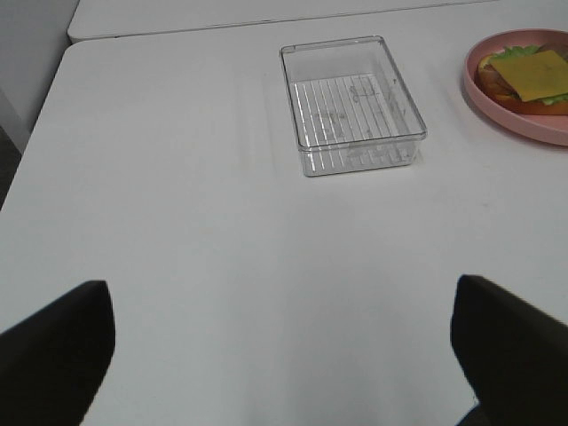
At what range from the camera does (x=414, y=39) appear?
645 millimetres

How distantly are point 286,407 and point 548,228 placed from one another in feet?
0.972

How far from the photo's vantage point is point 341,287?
1.289ft

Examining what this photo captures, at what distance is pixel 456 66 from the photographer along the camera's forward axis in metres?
0.598

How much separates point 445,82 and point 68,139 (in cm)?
48.1

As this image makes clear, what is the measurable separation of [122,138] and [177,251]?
0.622 ft

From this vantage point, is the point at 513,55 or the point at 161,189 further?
the point at 513,55

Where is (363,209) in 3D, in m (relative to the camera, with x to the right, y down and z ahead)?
(0.083, 0.017, 0.448)

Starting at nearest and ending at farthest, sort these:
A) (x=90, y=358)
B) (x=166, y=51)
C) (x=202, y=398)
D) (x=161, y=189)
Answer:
(x=90, y=358), (x=202, y=398), (x=161, y=189), (x=166, y=51)

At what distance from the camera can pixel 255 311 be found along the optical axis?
15.01 inches

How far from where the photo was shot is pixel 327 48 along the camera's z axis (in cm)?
56.7

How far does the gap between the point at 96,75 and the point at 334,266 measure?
0.445 metres

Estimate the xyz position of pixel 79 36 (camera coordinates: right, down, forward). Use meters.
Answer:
(-0.318, -0.246, 0.693)

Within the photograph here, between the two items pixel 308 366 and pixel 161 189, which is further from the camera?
pixel 161 189

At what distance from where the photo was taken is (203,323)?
1.238ft

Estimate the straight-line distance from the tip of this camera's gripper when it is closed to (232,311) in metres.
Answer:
0.275

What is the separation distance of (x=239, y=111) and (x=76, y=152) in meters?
0.200

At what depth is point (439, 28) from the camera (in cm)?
66.0

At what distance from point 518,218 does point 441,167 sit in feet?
0.302

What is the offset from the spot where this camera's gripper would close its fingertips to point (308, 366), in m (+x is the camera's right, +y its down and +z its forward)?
(0.021, 0.105, 0.229)

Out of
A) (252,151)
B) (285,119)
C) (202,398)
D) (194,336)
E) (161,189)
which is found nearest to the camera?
(202,398)

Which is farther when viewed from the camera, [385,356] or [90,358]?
[385,356]

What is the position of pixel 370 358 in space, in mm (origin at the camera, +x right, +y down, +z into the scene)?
(70, 132, 351)

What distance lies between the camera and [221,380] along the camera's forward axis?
1.136 ft

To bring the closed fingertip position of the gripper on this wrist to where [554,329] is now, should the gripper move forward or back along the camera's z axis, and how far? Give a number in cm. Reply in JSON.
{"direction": "back", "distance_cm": 3.2}

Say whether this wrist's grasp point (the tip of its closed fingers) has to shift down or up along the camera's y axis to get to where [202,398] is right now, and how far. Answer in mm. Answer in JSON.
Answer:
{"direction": "down", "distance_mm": 125}

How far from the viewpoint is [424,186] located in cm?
46.4
